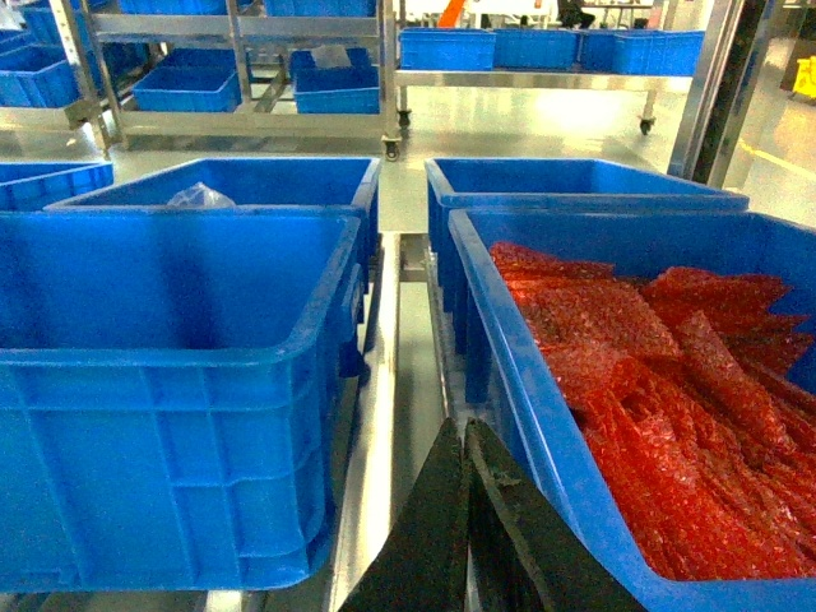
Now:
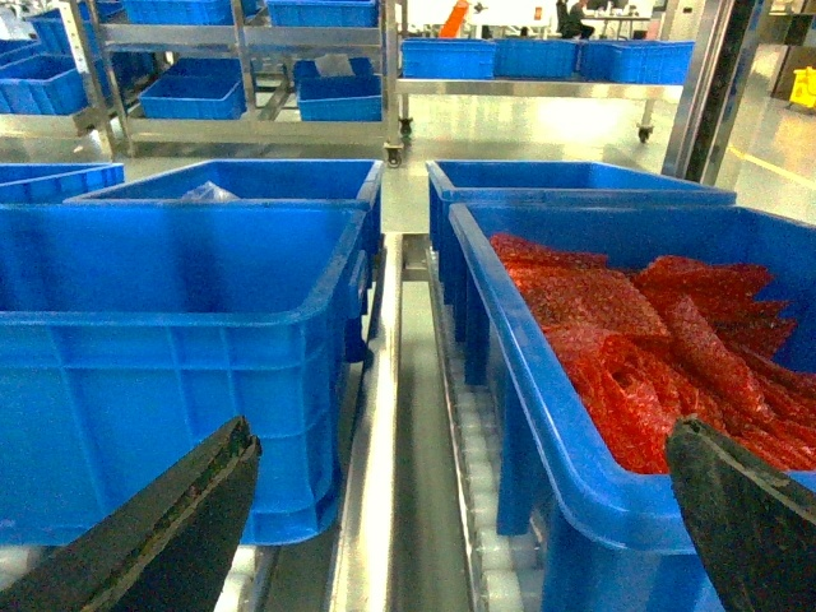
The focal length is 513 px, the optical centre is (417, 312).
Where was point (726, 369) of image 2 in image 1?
[744, 395]
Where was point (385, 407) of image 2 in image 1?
[382, 428]
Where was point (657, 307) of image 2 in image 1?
[667, 323]
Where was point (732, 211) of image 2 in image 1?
[745, 216]
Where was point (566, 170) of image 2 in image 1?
[569, 168]
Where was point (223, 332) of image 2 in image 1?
[201, 371]
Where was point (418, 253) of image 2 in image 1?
[417, 253]
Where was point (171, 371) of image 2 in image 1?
[145, 413]
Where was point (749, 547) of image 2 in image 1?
on the gripper
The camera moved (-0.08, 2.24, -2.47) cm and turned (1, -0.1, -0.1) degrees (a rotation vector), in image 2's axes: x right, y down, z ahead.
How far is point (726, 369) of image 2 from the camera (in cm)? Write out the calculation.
Match in image 1: (744, 395)
Lens distortion: small
Without the rotation = (744, 395) rotated by (-1, 0.1, 0.1) degrees = (746, 405)
Parallax in y = 405 − 369 = 36 px
Pixels from centre = 405 − 312 = 93 px
Depth = (focal length × move down − pixels from centre × move ahead) ÷ parallax = (513 × 2.24 − 93 × (-2.47)) ÷ 36 = (1149.12 − (-229.71)) ÷ 36 = 1378.83 ÷ 36 = 38.3 cm
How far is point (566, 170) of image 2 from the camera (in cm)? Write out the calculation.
Match in image 1: (569, 168)
Lens distortion: small
Without the rotation = (569, 168) rotated by (-1, 0.1, 0.1) degrees = (569, 178)
Parallax in y = 178 − 170 = 8 px, too small to triangulate
Depth ≈ 105.2 cm
